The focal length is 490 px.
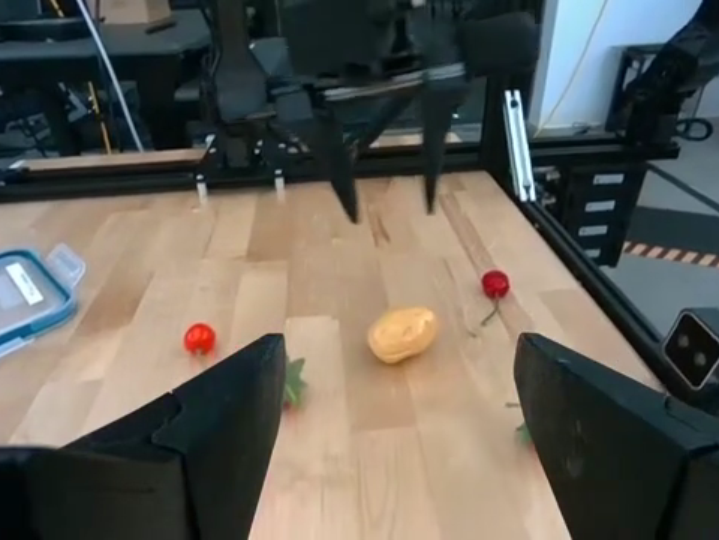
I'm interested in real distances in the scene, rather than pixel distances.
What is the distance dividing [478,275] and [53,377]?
38.6 cm

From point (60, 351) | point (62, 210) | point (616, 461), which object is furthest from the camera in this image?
point (62, 210)

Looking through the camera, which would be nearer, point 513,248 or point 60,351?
point 60,351

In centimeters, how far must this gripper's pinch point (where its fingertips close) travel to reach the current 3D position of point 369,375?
27.0

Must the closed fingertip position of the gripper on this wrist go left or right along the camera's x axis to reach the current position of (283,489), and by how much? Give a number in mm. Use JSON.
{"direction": "left", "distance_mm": 56}

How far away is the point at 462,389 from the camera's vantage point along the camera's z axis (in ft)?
1.174

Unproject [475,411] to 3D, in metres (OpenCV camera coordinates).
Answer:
(0.082, 0.100, 0.340)

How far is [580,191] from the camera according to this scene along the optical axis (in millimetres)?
730

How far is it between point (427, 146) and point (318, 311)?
0.678 ft

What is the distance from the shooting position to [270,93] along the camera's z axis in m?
0.291

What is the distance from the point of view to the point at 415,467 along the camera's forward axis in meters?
0.304

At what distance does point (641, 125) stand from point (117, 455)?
0.823 metres

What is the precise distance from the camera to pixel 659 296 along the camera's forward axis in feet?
6.044

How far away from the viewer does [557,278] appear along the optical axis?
0.478 m

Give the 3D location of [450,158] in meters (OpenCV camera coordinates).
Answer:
(0.134, -0.165, 0.720)

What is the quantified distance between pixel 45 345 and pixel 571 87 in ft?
12.098

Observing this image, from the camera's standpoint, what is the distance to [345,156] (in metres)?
0.309

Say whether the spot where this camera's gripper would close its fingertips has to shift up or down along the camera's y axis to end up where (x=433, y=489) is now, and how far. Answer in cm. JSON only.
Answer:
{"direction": "down", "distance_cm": 11.2}

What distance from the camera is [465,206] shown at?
0.620 meters

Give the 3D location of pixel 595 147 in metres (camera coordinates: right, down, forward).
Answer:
(0.351, -0.181, 0.720)

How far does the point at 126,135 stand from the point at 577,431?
1.078 m

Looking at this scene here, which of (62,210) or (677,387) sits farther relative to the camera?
(62,210)

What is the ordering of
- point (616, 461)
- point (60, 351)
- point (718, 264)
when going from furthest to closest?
point (718, 264), point (60, 351), point (616, 461)

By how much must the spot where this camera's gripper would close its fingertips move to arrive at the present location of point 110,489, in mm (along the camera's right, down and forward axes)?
(-34, 1, -63)

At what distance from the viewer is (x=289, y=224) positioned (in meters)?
0.592

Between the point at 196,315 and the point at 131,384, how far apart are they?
0.089m

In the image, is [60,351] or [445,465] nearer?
[445,465]
